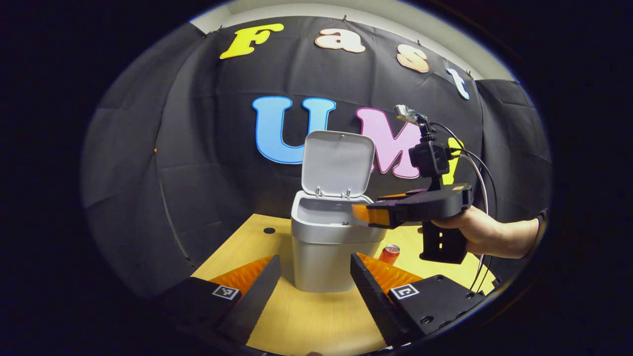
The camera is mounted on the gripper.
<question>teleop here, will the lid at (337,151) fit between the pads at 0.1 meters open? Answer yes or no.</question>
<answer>no</answer>
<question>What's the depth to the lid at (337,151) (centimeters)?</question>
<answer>42.0</answer>
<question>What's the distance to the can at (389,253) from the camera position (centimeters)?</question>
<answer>43.8</answer>
